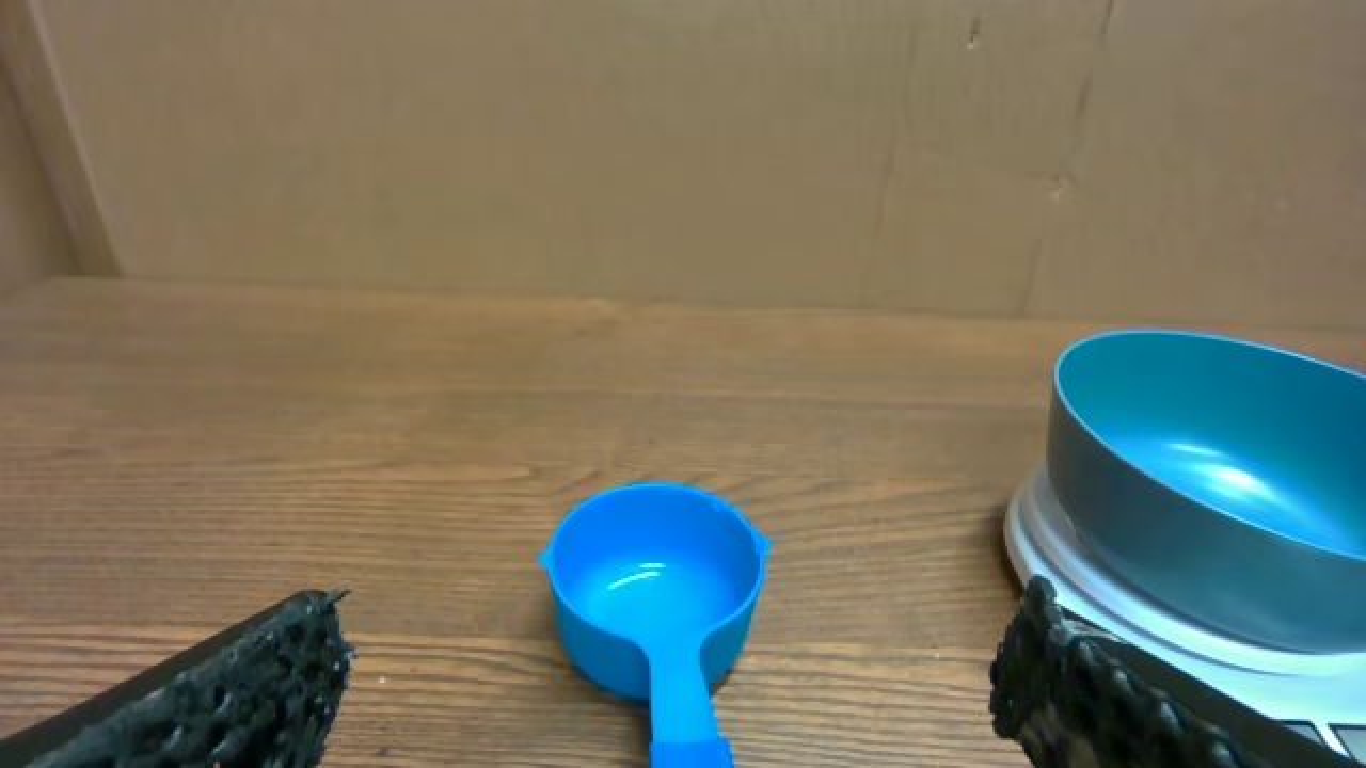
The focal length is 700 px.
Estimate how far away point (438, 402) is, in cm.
45.5
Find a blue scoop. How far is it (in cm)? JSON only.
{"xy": [656, 553], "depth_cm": 32.3}
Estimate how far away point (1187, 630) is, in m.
0.27
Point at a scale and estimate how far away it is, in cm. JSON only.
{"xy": [1303, 685], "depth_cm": 26.1}
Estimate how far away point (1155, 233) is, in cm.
58.8
